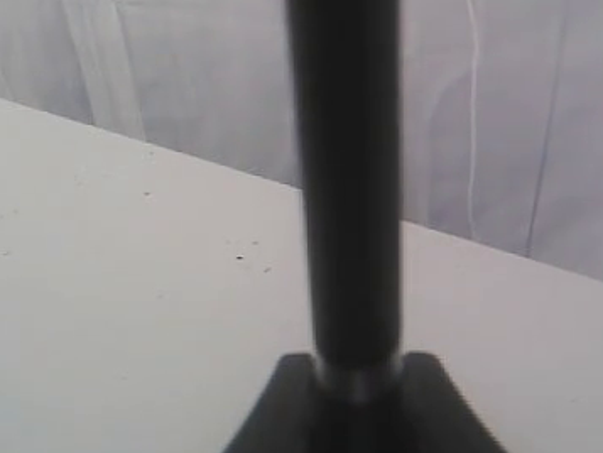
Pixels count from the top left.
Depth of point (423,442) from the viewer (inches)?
It's roughly 3.6 inches from the lens.
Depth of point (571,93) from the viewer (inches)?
It's roughly 20.5 inches from the lens.
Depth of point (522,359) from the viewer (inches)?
It's roughly 16.9 inches from the lens.
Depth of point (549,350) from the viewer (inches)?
It's roughly 17.0 inches from the lens.
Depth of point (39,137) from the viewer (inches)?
It's roughly 25.6 inches from the lens.
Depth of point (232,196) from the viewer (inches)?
It's roughly 22.3 inches from the lens.
